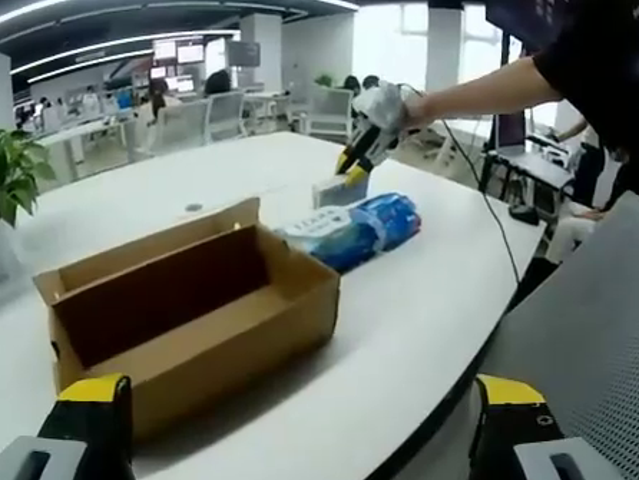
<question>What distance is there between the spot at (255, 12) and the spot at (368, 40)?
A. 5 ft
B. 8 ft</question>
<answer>B</answer>
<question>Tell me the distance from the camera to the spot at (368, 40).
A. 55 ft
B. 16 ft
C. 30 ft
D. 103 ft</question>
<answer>B</answer>
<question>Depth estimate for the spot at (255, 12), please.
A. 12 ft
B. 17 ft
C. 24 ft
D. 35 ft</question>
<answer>B</answer>
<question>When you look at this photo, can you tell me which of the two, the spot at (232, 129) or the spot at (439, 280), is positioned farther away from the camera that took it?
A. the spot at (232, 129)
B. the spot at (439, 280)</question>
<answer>A</answer>
